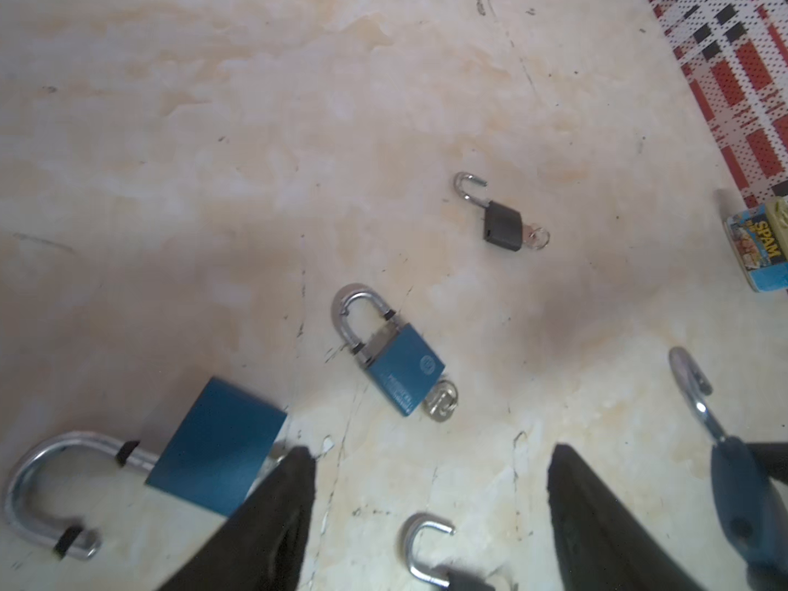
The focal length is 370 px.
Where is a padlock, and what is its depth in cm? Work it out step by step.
Pixel: (399, 361)
Opposite edges: (338, 292), (428, 393)
Size in the image = sqrt((428 - 338)^2 + (393 - 292)^2) = 135 px
Physical size ≈ 7.6 cm
Depth = focal length * physical size / size in the image = 370 * 7.6 / 135 = 20.8 cm
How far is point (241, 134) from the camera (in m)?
0.22
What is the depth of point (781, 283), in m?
0.43
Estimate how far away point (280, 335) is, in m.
0.20
